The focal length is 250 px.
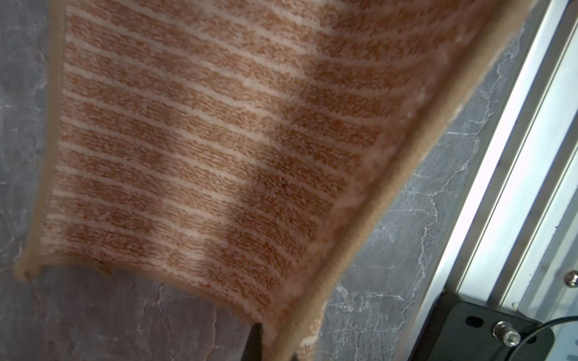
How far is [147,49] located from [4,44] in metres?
0.081

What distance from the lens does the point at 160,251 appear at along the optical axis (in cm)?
14.2

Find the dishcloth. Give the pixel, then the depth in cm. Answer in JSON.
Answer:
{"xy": [185, 125], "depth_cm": 13.2}

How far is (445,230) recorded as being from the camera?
0.519ft

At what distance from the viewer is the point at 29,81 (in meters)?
0.130

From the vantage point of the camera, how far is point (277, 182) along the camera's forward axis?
0.440 ft

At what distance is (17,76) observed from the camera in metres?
0.130

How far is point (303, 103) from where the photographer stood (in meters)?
0.133

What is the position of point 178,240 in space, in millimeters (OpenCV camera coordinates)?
(-65, 33, 141)

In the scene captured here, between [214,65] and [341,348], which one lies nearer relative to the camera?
[214,65]

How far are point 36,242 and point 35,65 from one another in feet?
0.318

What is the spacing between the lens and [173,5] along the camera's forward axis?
12.5cm

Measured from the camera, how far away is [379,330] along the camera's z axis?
0.164 metres

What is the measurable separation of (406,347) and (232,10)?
214 mm

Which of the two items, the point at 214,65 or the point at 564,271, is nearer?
the point at 214,65

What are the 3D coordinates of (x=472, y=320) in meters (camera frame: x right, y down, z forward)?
(0.108, 0.078, 0.155)

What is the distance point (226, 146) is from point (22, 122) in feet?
0.391
